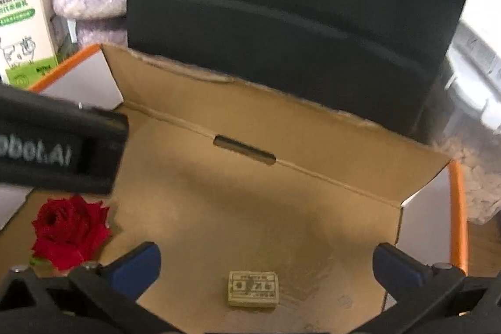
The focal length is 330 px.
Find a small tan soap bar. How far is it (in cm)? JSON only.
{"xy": [248, 288], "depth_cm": 19.1}
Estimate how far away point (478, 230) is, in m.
0.254
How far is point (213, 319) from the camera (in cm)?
19.0
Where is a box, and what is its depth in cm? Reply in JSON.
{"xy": [236, 174], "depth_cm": 26.9}
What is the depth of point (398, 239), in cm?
23.8
